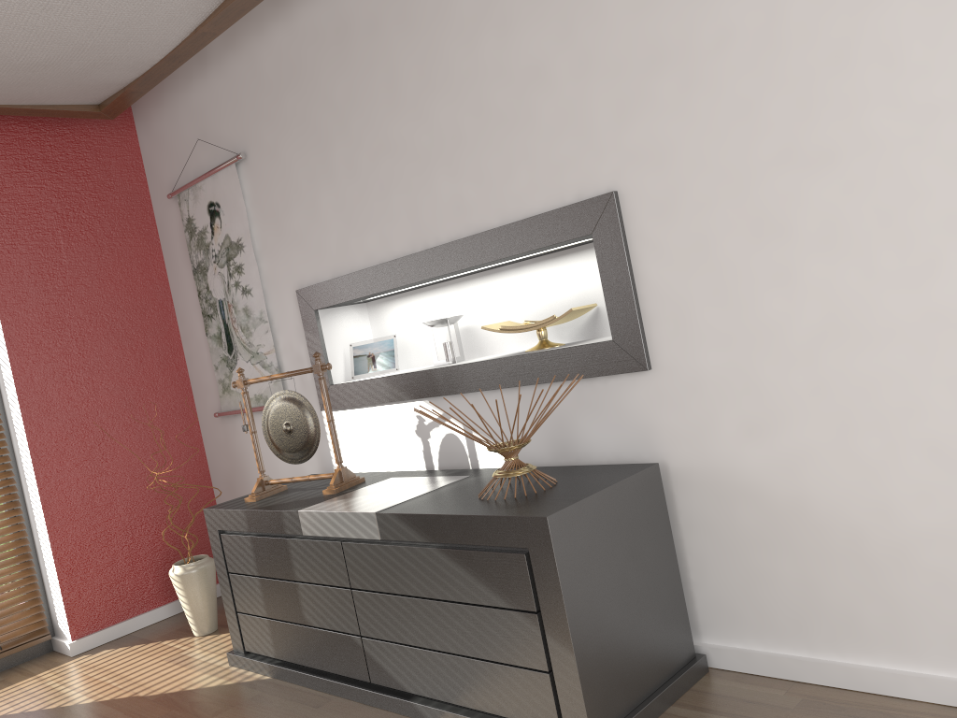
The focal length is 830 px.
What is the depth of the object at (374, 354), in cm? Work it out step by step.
Opposite edges: (351, 360), (396, 352)
True size ≈ 18.4 cm
Apparent size = √((396 - 351)² + (360 - 352)²) = 46 px
Depth = focal length · true size / apparent size = 830 · 18.4 / 46 = 332.0 cm
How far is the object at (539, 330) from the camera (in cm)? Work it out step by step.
Opposite edges: (481, 328), (596, 305)
True size ≈ 38.8 cm
Apparent size = √((596 - 481)² + (328 - 305)²) = 117 px
Depth = focal length · true size / apparent size = 830 · 38.8 / 117 = 275.2 cm
